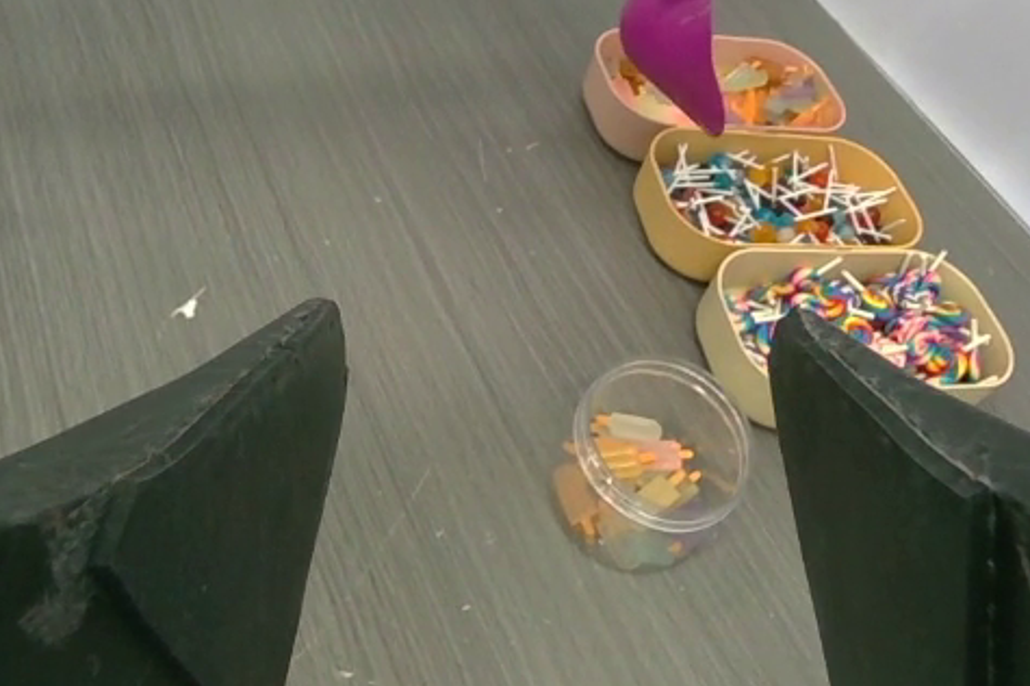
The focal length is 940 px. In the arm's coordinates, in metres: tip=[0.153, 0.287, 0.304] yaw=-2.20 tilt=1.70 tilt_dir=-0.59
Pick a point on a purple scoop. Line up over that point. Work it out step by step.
Purple scoop: pixel (664, 29)
Where the gripper would land: below the picture
Gap right in the picture ≈ 0.085 m
Gap up in the picture ≈ 0.304 m
Picture right, in the arm's axes = (cos(yaw), sin(yaw)) = (cos(-2.20), sin(-2.20)) = (-0.589, -0.808)
Picture up, in the arm's axes = (-sin(yaw), cos(yaw)) = (0.808, -0.589)
Move = gap right · picture right + gap up · picture up = 0.085 · (-0.589, -0.808) + 0.304 · (0.808, -0.589) = (0.196, -0.248) m
Goal = tip + move = (0.153, 0.287) + (0.196, -0.248) = (0.349, 0.039) m
Distance to move = √(0.196² + (-0.248)²) = 0.316 m
Lined up to begin with (within 0.02 m)? 0.316 ≥ 0.02, so no
